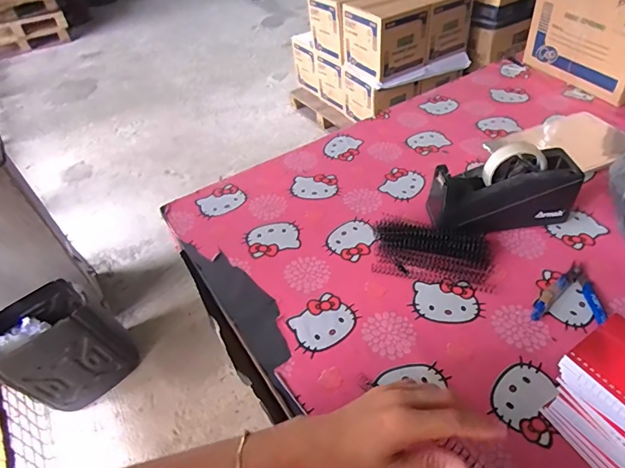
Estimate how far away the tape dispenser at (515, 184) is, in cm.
62.3
